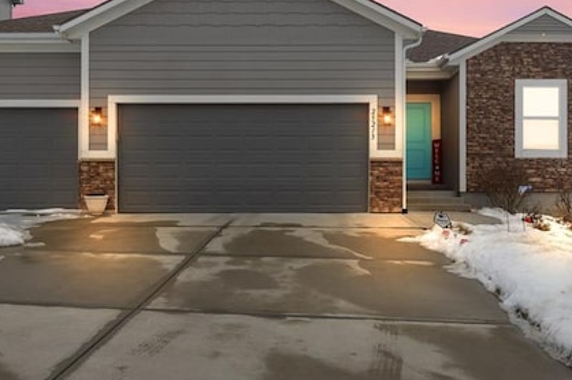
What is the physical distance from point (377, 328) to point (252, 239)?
12.4ft

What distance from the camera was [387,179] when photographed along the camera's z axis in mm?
10754

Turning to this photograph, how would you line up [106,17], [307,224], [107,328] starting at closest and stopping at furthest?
1. [107,328]
2. [307,224]
3. [106,17]

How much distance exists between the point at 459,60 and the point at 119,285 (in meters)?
10.2

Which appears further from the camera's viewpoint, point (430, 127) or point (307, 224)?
point (430, 127)

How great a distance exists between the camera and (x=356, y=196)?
10.9 meters

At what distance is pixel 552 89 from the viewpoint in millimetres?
12204

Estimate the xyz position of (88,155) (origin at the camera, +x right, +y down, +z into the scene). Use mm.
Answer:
(-4285, -757, 11005)

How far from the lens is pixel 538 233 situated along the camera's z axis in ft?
23.2

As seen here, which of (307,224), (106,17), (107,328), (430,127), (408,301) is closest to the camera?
(107,328)

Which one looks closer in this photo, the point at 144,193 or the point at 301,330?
the point at 301,330

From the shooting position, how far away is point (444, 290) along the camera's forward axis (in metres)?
4.74

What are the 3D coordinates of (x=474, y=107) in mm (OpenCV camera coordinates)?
(4605, -2022, 12112)

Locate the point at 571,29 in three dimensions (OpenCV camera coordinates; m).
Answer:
(6.92, -3.89, 11.93)

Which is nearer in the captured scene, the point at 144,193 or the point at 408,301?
the point at 408,301

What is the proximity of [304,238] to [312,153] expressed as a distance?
3.81m

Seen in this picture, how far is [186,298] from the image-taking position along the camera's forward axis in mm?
4388

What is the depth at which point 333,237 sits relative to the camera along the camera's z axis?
7.62 meters

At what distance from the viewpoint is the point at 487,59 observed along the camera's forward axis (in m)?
12.1

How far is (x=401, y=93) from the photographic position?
10788 millimetres

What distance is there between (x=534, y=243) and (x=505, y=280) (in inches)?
62.9

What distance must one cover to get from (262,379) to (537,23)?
479 inches

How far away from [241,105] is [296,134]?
1.36 m
